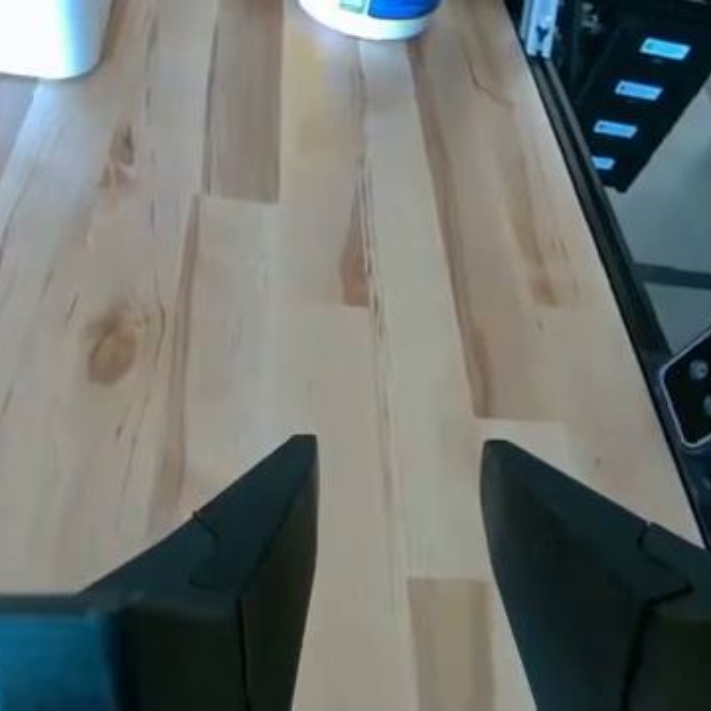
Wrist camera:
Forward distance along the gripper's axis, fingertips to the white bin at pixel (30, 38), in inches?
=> Along the tool axis, the white bin at pixel (30, 38) sits beyond the tool tip by 10.5 in.
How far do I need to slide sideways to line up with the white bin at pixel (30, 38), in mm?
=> To be in line with the white bin at pixel (30, 38), the fingertips should slide 178 mm left.
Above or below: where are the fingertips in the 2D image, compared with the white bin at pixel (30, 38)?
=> In the 2D image, the fingertips are below the white bin at pixel (30, 38).
